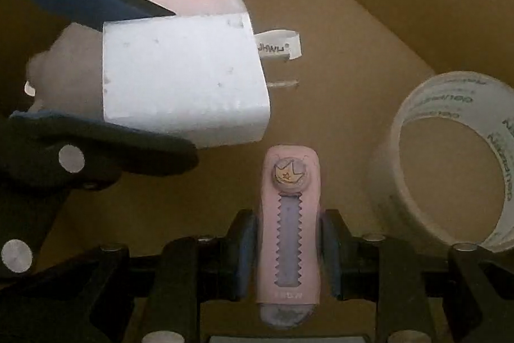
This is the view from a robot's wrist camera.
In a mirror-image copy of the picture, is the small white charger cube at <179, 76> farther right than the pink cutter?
yes
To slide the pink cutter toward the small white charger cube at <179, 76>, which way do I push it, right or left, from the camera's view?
left
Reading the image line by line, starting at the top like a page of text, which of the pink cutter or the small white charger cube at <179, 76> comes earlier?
the small white charger cube
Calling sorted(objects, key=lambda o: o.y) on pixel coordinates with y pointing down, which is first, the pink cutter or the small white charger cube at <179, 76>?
the small white charger cube
